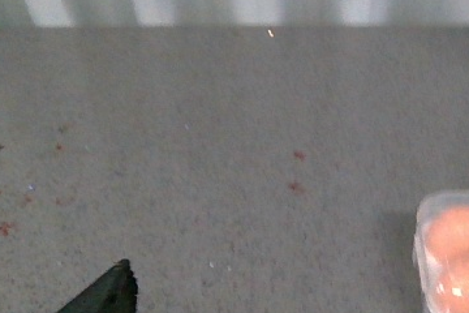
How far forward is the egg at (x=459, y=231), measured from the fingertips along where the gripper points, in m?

0.205

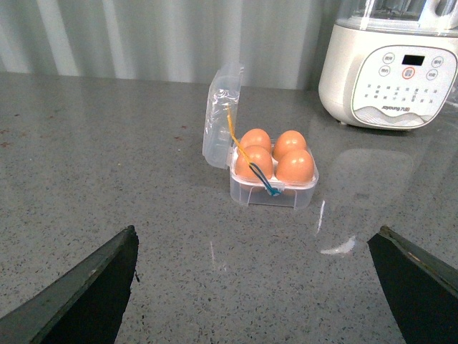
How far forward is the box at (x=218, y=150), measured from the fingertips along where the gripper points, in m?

0.197

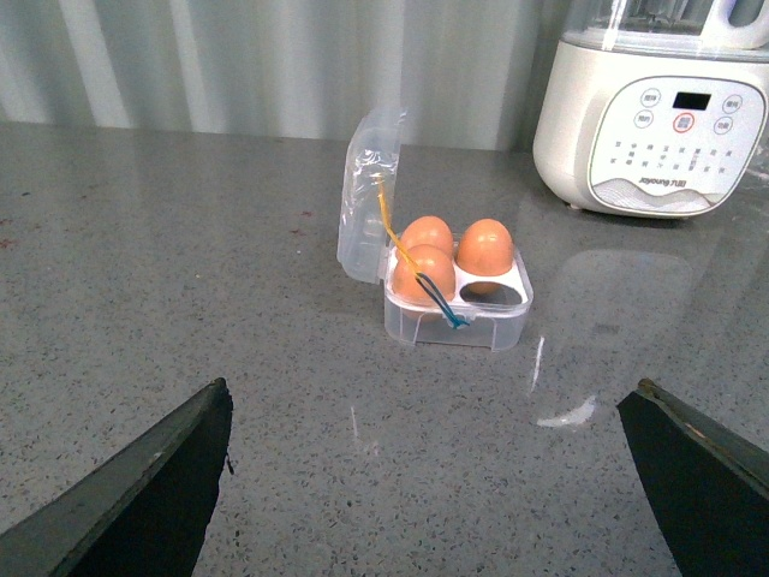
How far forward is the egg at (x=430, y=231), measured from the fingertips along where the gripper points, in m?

0.245

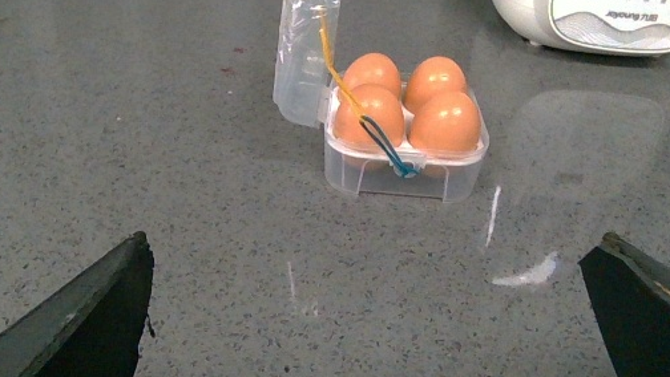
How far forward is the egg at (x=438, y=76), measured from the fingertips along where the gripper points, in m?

0.241

